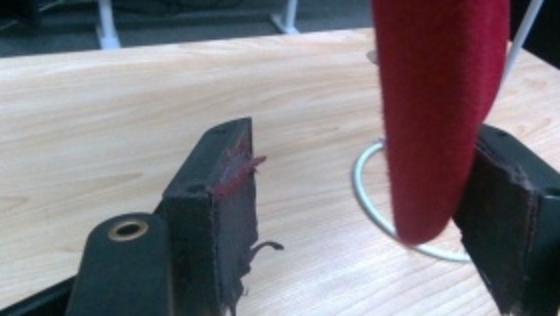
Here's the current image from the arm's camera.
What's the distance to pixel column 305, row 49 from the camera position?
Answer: 51.7 cm
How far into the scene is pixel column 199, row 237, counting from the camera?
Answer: 7.4 cm
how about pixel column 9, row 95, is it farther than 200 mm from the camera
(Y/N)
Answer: Y
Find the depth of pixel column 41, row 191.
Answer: 30.0 cm
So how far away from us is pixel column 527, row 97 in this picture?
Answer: 49.9 cm
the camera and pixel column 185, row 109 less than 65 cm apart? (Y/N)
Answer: Y
